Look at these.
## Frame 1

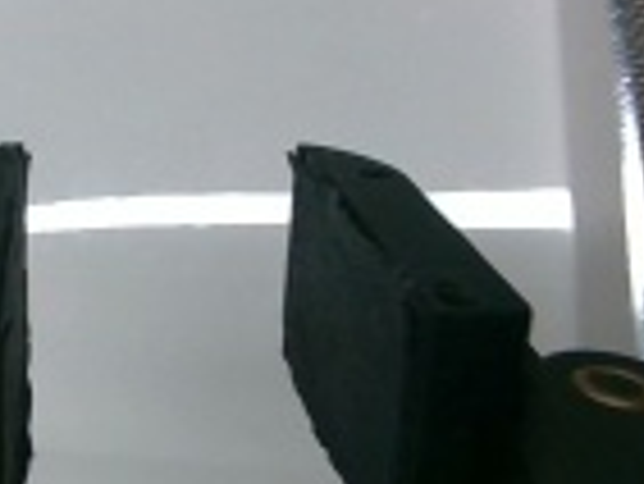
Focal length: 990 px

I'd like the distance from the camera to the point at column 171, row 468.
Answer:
Around 164 mm.
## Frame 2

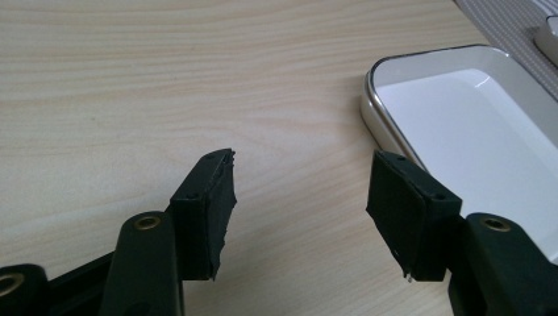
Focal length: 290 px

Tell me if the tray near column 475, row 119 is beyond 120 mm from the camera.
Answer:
Yes
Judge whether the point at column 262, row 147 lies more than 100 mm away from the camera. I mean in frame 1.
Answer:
Yes
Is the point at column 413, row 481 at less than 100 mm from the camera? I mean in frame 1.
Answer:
Yes
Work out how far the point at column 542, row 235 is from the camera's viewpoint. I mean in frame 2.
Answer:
The camera is 175 mm from the point at column 542, row 235.
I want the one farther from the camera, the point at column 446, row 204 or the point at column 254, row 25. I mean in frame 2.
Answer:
Looks like the point at column 254, row 25.
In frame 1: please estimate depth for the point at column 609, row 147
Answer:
The point at column 609, row 147 sits about 169 mm away.
